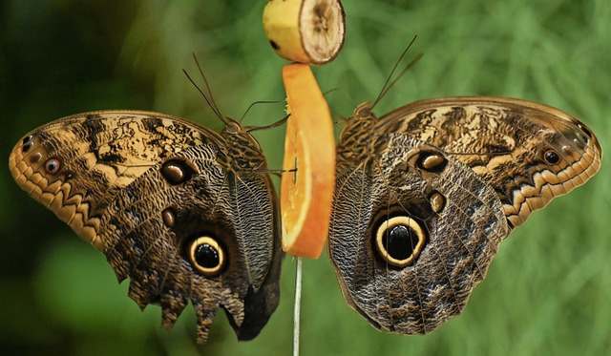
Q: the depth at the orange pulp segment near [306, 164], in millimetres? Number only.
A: 339
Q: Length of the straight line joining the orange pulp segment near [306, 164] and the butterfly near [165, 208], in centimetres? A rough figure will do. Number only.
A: 10
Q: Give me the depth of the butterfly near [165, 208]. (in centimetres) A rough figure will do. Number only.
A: 42
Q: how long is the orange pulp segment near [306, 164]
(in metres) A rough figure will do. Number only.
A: 0.06
